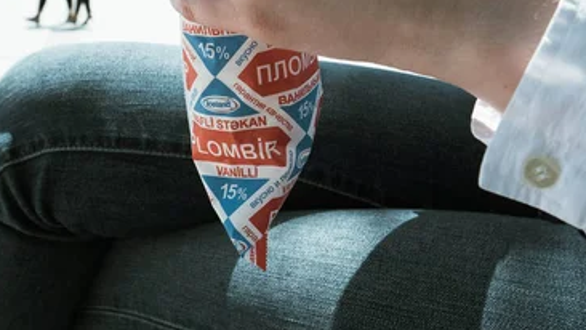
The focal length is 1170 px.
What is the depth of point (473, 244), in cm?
51.7
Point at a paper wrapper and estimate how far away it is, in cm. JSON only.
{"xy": [248, 127], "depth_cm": 51.8}
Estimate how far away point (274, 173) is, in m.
0.526
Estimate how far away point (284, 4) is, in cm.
46.0
